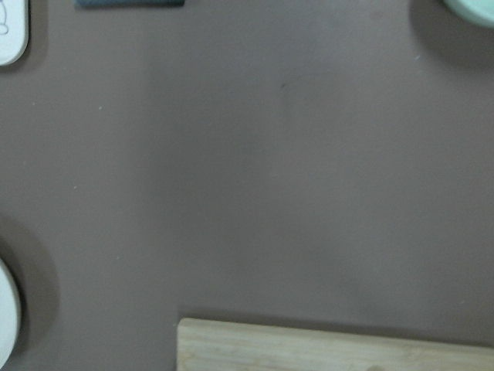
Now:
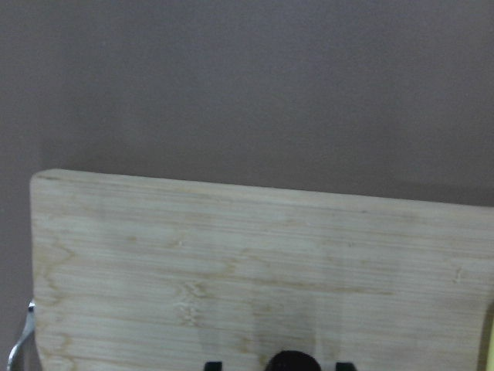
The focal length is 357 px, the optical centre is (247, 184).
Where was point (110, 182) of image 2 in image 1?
[193, 333]
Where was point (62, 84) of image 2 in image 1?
[173, 288]
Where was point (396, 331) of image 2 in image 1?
out of view
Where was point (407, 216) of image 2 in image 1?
[311, 351]
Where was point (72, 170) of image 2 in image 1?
[176, 325]
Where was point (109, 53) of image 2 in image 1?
[192, 277]
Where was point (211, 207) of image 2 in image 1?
[233, 344]
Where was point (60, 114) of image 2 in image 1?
[171, 300]
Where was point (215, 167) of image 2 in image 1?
[235, 323]
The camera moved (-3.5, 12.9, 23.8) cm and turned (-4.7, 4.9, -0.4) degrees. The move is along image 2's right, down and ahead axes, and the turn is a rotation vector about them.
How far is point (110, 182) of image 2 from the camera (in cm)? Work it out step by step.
Match in image 1: (193, 333)
Lens distortion: small
Corrected for the turn = (193, 333) rotated by (4.7, -4.9, 0.4) degrees = (162, 301)
Disparity in y = 301 - 182 = 119 px
Pixels from centre = 301 - 184 = 117 px
Depth = (focal length × move down - pixels from centre × move ahead) / disparity = (357 × 12.9 - 117 × 23.8) / 119 = (4605.3 - 2784.6) / 119 = 1820.7 / 119 = 15.3 cm
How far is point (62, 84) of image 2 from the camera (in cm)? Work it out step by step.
Match in image 1: (173, 288)
Lens distortion: small
Corrected for the turn = (173, 288) rotated by (4.7, -4.9, 0.4) degrees = (142, 258)
Disparity in y = 258 - 84 = 174 px
Pixels from centre = 258 - 184 = 74 px
Depth = (focal length × move down - pixels from centre × move ahead) / disparity = (357 × 12.9 - 74 × 23.8) / 174 = (4605.3 - 1761.2) / 174 = 2844.1 / 174 = 16.3 cm
